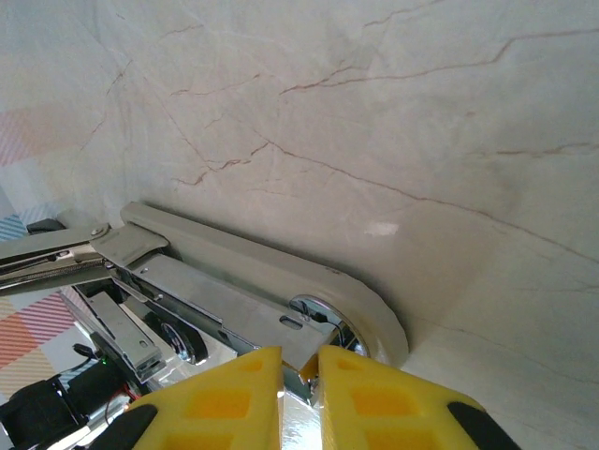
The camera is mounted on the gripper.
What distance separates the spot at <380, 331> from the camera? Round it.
9 cm.
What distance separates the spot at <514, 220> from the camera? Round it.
7 cm.
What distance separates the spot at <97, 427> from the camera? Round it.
51 cm.
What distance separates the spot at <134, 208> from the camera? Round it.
18 cm.
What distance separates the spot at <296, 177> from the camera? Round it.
10 cm.
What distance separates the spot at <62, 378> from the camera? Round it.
51 cm.
